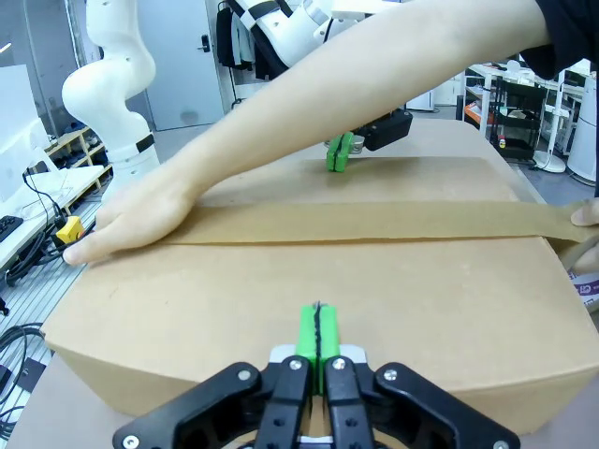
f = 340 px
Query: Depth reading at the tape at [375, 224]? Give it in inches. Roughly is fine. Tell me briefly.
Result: Approximately 9 inches.
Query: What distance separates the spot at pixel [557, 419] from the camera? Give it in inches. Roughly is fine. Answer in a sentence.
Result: It's about 7 inches away.
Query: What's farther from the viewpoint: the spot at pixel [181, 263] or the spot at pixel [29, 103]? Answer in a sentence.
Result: The spot at pixel [29, 103] is further.
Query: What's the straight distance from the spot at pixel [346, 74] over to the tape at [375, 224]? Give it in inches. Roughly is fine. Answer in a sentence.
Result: The distance is about 4 inches.
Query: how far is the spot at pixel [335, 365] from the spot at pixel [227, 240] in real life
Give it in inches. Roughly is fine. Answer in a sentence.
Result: It comes to 6 inches.
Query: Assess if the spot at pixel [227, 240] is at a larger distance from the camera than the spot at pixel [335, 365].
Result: Yes.
